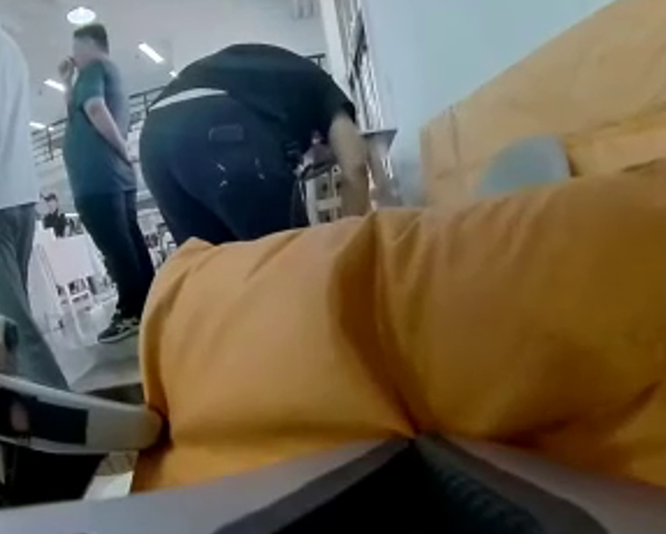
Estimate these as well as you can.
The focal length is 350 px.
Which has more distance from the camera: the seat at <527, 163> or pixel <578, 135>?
the seat at <527, 163>

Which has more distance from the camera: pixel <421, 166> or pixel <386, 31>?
pixel <386, 31>

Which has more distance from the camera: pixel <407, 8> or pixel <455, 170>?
pixel <407, 8>

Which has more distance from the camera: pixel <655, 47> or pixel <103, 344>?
pixel <103, 344>

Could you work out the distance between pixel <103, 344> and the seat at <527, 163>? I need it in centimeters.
207 cm

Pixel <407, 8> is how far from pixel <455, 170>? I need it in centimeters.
106 cm

